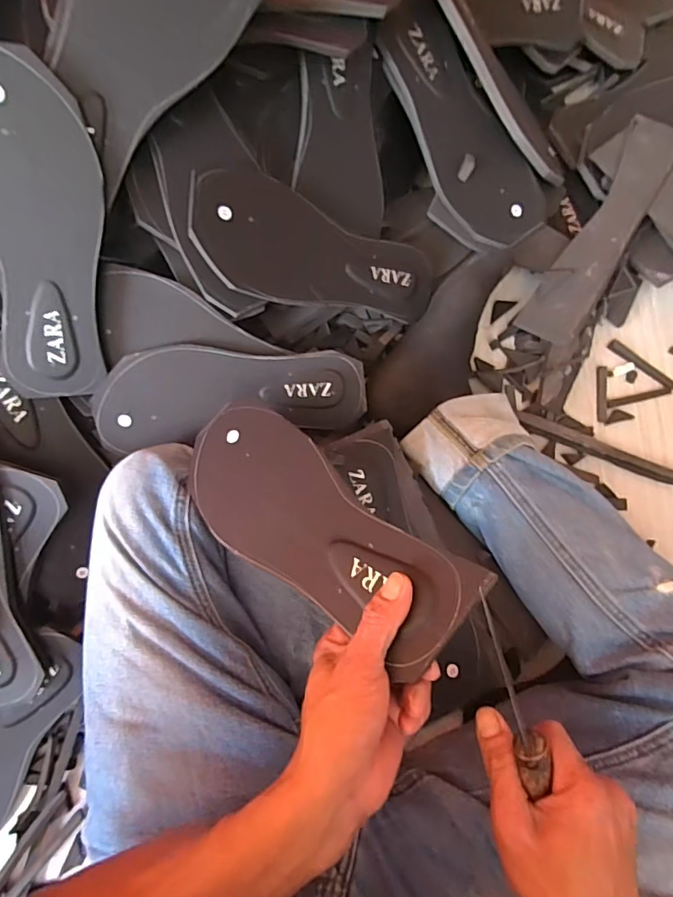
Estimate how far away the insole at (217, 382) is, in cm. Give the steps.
Edge pixels: (93, 412), (364, 378)
Actual size ≈ 26.3 cm
Size in the image = √((364 - 93)² + (412 - 378)²) = 273 px
Focal length ≈ 490 px
Depth = focal length × actual size / size in the image = 490 × 26.3 / 273 = 47.2 cm
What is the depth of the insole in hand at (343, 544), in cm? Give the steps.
Edge pixels: (198, 434), (452, 635)
Actual size ≈ 22.8 cm
Size in the image = √((452 - 198)² + (635 - 434)²) = 324 px
Depth = focal length × actual size / size in the image = 490 × 22.8 / 324 = 34.5 cm
